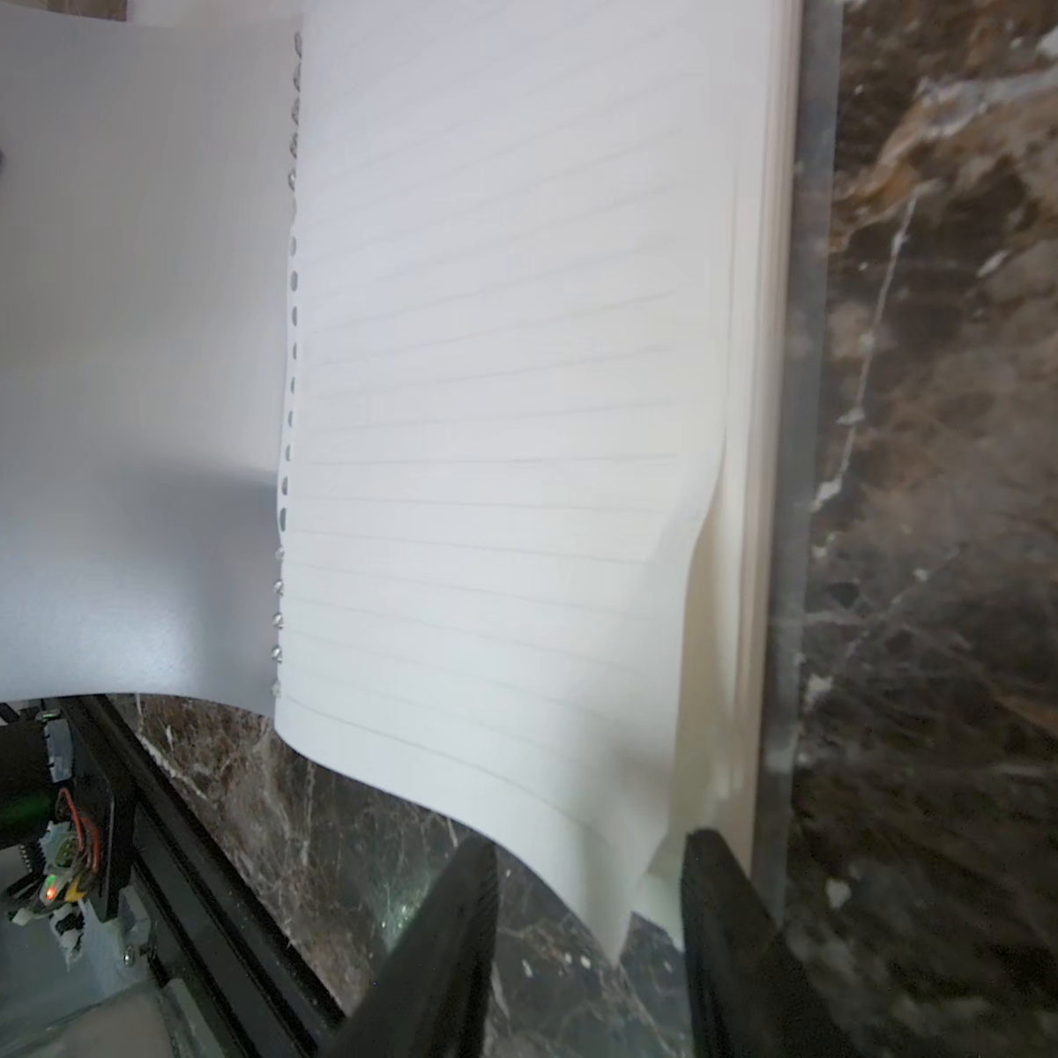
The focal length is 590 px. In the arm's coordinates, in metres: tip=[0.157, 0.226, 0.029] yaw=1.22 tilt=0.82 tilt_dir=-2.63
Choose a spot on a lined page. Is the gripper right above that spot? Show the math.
Lined page: at (506, 372)
Where the gripper would land: (654, 823)
Error right in the image: about -0.033 m
Error up in the image: about 0.083 m
Image right, in the arm's axes = (cos(yaw), sin(yaw)) = (cos(1.22), sin(1.22)) = (0.344, 0.939)
Image up, in the arm's axes = (-sin(yaw), cos(yaw)) = (-0.939, 0.344)
Move = error right * image right + error up * image up = -0.033 * (0.344, 0.939) + 0.083 * (-0.939, 0.344) = (-0.089, -0.002) m
Target = tip + move = (0.157, 0.226) + (-0.089, -0.002) = (0.068, 0.224) m
Distance to move = sqrt((-0.089)^2 + (-0.002)^2) = 0.089 m
Lined up (within 0.02 m)? 0.089 >= 0.02, so no
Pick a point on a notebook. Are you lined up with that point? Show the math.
Notebook: at (324, 394)
Where the gripper would land: (654, 823)
Error right in the image: about -0.113 m
Error up in the image: about 0.090 m
Image right, in the arm's axes = (cos(yaw), sin(yaw)) = (cos(1.22), sin(1.22)) = (0.344, 0.939)
Image up, in the arm's axes = (-sin(yaw), cos(yaw)) = (-0.939, 0.344)
Move = error right * image right + error up * image up = -0.113 * (0.344, 0.939) + 0.090 * (-0.939, 0.344) = (-0.123, -0.075) m
Target = tip + move = (0.157, 0.226) + (-0.123, -0.075) = (0.034, 0.151) m
Distance to move = sqrt((-0.123)^2 + (-0.075)^2) = 0.144 m
Lined up (within 0.02 m)? 0.144 >= 0.02, so no
